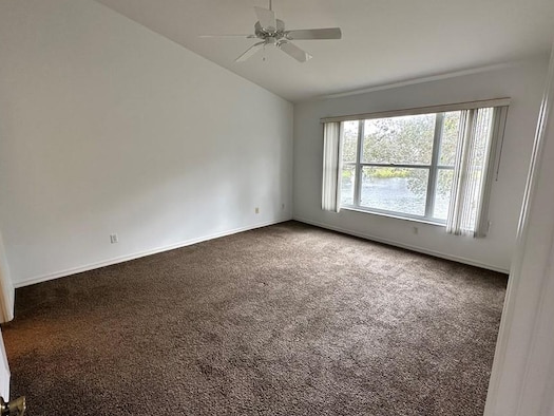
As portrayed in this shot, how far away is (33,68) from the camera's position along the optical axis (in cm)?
277

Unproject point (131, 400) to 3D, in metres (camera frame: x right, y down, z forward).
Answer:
(-0.85, 1.11, 1.66)

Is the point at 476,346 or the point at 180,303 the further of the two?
the point at 180,303

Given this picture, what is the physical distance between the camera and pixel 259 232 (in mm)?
4983

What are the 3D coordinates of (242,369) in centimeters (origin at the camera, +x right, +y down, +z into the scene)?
(-23, 106, 191)

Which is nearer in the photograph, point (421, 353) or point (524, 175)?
point (421, 353)

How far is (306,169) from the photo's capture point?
17.8ft

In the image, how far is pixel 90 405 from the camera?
162cm

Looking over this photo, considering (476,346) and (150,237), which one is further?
(150,237)

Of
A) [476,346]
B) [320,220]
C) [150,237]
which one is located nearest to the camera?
[476,346]

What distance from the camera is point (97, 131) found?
3.24 metres

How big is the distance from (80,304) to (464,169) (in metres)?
4.35

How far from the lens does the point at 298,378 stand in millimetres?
1843

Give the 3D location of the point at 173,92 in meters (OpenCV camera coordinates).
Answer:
(-1.39, -1.55, 3.77)

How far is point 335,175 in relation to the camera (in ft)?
16.0

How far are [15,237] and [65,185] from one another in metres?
0.69

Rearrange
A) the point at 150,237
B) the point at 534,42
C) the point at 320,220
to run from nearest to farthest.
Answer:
1. the point at 534,42
2. the point at 150,237
3. the point at 320,220

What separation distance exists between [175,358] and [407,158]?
373 centimetres

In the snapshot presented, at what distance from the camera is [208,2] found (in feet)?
8.82

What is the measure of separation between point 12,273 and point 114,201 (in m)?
1.20

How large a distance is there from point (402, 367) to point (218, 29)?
11.8 ft

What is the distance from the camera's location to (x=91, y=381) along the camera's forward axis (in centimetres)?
178

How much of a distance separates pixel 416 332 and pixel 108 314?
8.54ft
